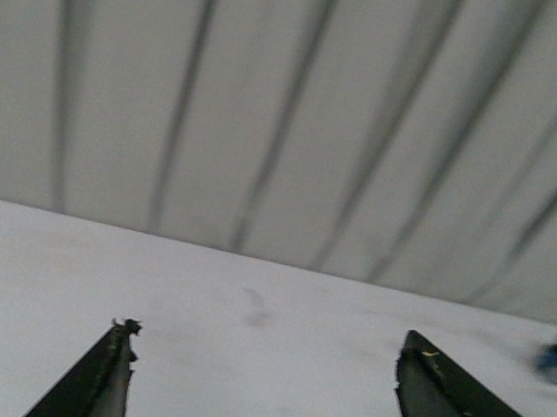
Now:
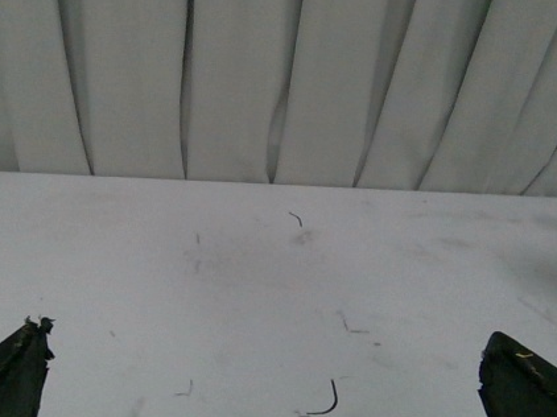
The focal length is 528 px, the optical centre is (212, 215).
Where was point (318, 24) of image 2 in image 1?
[311, 120]
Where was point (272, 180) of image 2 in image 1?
[238, 250]
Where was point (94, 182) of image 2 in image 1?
[60, 221]
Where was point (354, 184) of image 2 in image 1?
[313, 268]
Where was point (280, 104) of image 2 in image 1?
[259, 183]
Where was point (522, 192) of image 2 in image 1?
[467, 302]
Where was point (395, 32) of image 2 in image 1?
[381, 140]
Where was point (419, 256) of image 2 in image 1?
[365, 357]
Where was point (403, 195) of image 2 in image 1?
[357, 287]
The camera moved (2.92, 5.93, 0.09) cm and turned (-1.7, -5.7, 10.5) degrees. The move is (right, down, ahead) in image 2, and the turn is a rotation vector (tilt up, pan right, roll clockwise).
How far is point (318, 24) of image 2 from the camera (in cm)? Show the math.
Match in image 1: (311, 120)
Lens distortion: small
Corrected for the turn = (311, 120) rotated by (1.7, 5.7, -10.5) degrees = (346, 80)
Parallax in y = 80 − 24 = 56 px
Pixels from centre = 80 − 215 = -135 px
Depth = (focal length × move down − pixels from centre × move ahead) / parallax = (528 × 5.93 − (-135) × 0.09) / 56 = (3131.04 − (-12.15)) / 56 = 3143.19 / 56 = 56.1 cm
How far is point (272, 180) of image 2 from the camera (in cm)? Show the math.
Match in image 1: (238, 250)
Lens distortion: small
Corrected for the turn = (238, 250) rotated by (1.7, 5.7, -10.5) degrees = (295, 224)
Parallax in y = 224 − 180 = 44 px
Pixels from centre = 224 − 215 = 9 px
Depth = (focal length × move down − pixels from centre × move ahead) / parallax = (528 × 5.93 − 9 × 0.09) / 44 = (3131.04 − 0.81) / 44 = 3130.23 / 44 = 71.1 cm
